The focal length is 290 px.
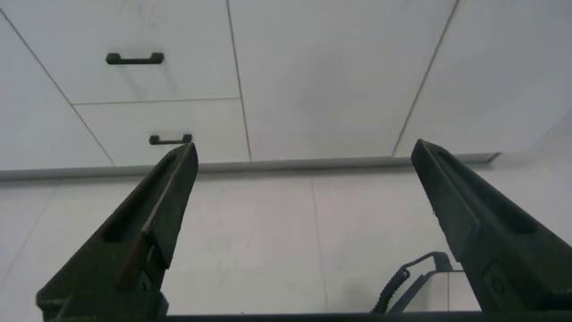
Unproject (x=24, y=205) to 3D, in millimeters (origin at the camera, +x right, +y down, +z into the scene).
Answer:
(-732, 110, 814)

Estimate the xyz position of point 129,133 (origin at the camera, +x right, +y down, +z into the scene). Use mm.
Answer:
(-369, -77, 694)

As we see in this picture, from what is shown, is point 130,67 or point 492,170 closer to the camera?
point 130,67

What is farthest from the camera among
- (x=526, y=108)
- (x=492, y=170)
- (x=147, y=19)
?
(x=492, y=170)

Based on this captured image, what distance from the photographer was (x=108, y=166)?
0.785 meters

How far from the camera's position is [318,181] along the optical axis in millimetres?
885

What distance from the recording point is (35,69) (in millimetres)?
553

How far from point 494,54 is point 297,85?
407 mm

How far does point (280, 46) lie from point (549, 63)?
1.890 ft

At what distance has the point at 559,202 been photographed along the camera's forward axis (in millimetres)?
875

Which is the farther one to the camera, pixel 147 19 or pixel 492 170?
pixel 492 170

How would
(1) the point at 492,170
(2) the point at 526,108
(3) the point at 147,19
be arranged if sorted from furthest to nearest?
1. (1) the point at 492,170
2. (2) the point at 526,108
3. (3) the point at 147,19

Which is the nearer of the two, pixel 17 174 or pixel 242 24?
pixel 242 24

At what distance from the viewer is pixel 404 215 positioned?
2.694ft

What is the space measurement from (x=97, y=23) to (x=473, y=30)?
0.679 meters

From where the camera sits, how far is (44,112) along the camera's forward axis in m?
0.633

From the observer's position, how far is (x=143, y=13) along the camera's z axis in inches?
18.98

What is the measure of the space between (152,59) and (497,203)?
1.880 feet

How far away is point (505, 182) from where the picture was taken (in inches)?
35.97

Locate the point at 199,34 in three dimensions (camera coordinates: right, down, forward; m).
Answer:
(-0.149, -0.234, 0.514)

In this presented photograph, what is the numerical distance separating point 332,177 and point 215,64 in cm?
49.1

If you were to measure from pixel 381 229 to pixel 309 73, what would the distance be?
1.516ft

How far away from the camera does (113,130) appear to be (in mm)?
682
